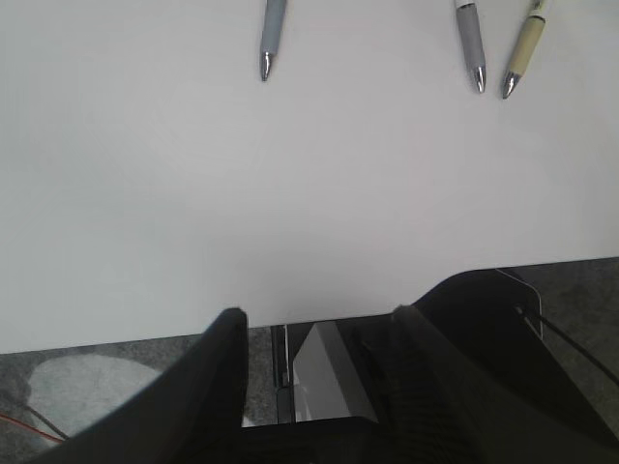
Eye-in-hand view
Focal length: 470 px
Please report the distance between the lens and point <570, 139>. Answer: About 32.7 cm
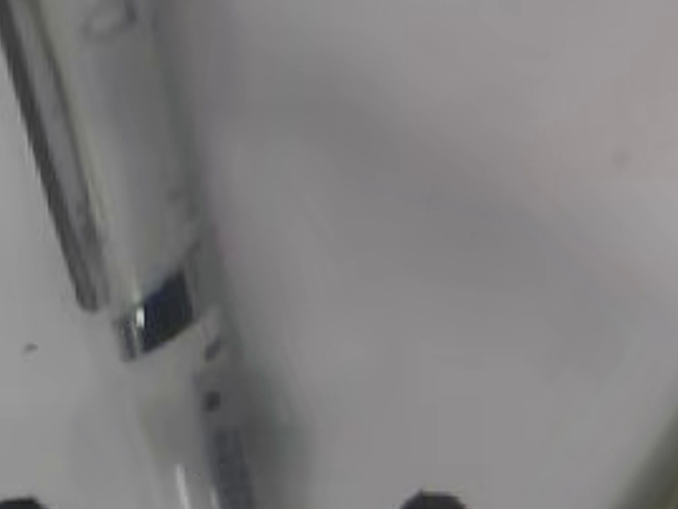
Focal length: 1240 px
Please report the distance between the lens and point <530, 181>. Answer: About 13.3 cm
